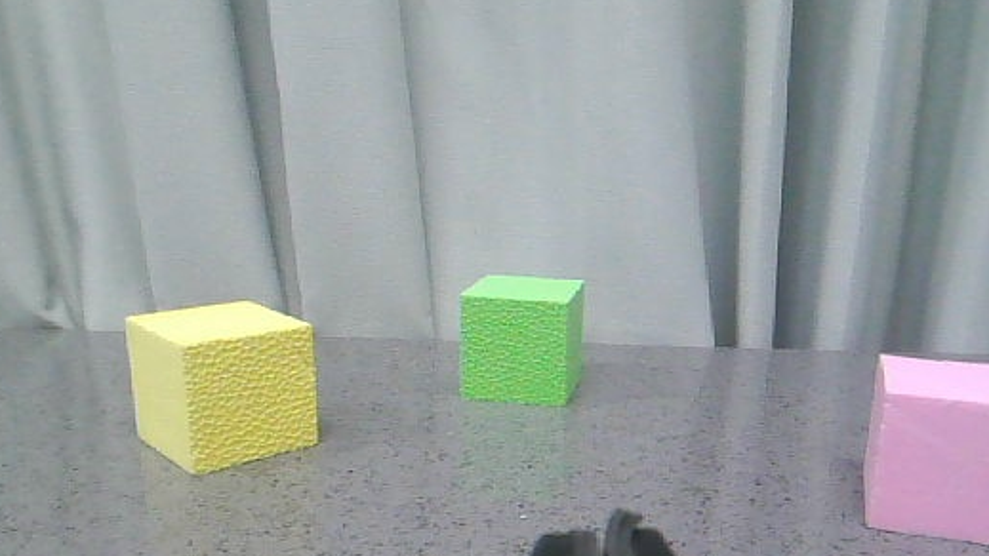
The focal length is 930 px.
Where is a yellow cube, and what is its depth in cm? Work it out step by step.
Pixel: (222, 374)
Edges: (133, 398), (315, 375)
Size in the image = √((315 - 133)² + (398 - 375)²) = 183 px
Physical size ≈ 8.4 cm
Distance = focal length · physical size / size in the image = 930 · 8.4 / 183 = 42.7 cm
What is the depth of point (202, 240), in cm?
61.9
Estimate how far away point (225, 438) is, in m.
0.417
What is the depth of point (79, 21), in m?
0.586
